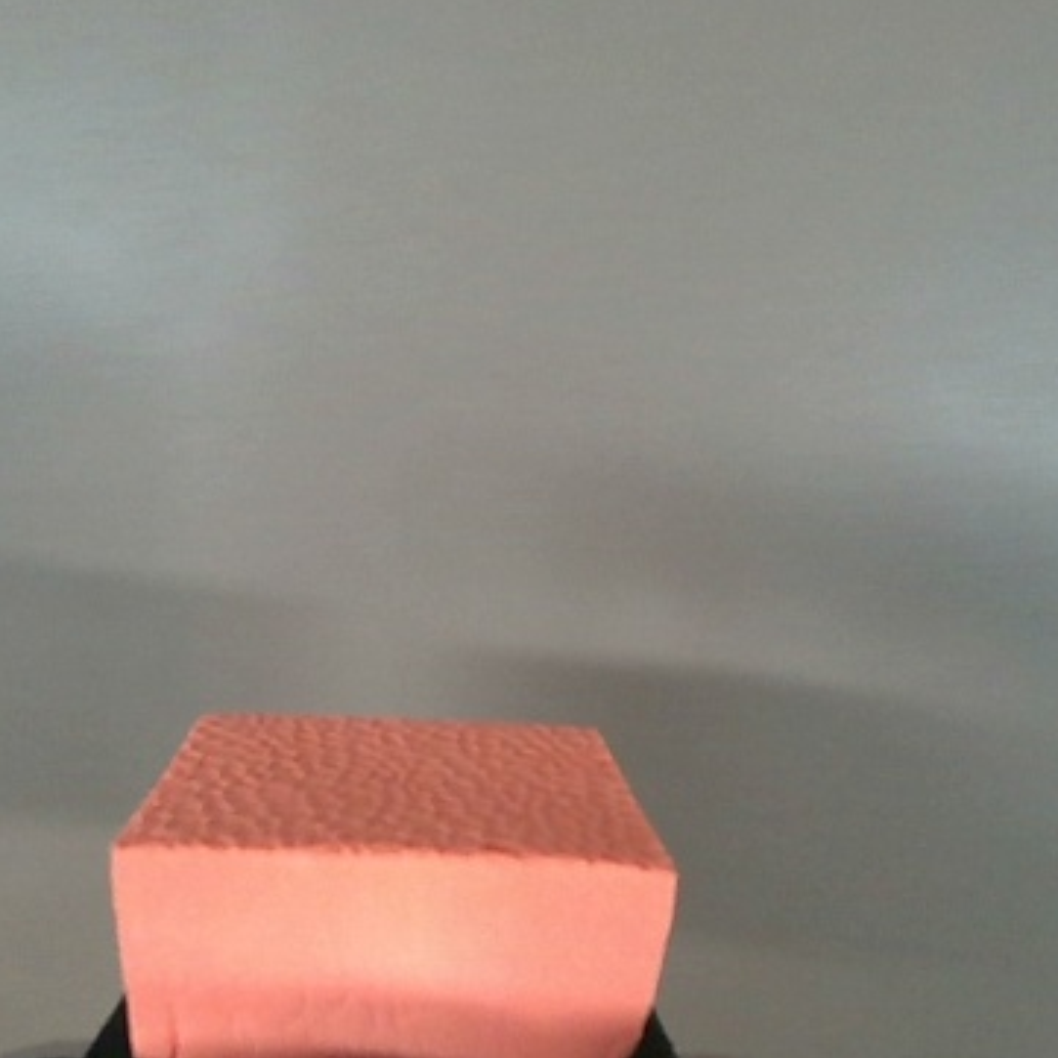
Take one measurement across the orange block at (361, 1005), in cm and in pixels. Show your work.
True size ≈ 5.6 cm
Opposite edges: (130, 1005), (652, 1005)
Apparent size = 652 - 130 = 522 px
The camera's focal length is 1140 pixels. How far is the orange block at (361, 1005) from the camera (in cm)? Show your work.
Distance = focal length · true size / apparent size = 1140 · 5.6 / 522 = 12.2 cm
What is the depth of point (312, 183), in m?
0.27
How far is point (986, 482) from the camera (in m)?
0.28
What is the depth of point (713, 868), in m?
0.30
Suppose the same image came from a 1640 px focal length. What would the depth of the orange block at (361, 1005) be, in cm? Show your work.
Distance = focal length · true size / apparent size = 1640 · 5.6 / 522 = 17.6 cm
